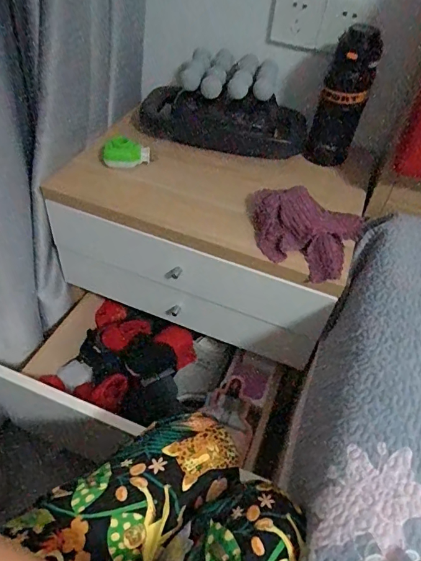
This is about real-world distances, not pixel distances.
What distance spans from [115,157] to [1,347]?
0.372m

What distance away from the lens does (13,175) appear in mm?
436

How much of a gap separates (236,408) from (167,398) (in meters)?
0.114

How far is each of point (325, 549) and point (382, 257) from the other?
1.053 ft

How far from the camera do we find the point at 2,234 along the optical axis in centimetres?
52.6

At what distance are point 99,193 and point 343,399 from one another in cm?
38.0

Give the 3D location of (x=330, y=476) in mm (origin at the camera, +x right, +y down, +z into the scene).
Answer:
(109, 177, 389)

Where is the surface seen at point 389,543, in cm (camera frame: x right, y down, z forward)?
(14.1, 20.7, 33.7)

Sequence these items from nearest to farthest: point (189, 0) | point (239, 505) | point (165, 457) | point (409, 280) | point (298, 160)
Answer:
point (239, 505)
point (165, 457)
point (409, 280)
point (189, 0)
point (298, 160)

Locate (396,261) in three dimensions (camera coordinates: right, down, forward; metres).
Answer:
(0.221, -0.023, 0.510)

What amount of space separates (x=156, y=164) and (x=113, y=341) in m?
0.324

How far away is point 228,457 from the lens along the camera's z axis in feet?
1.501

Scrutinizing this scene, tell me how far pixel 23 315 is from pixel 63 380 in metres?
0.130

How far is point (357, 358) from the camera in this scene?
0.456 metres

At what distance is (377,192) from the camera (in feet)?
1.984

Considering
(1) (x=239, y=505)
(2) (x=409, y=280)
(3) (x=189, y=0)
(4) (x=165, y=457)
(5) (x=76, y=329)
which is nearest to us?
(1) (x=239, y=505)

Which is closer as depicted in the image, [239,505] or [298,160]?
[239,505]

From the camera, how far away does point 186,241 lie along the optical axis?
21.86 inches

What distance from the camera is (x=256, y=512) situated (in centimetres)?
38.4

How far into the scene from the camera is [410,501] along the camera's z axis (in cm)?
35.8

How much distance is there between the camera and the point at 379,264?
0.517 metres

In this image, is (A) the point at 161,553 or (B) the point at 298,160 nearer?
(A) the point at 161,553
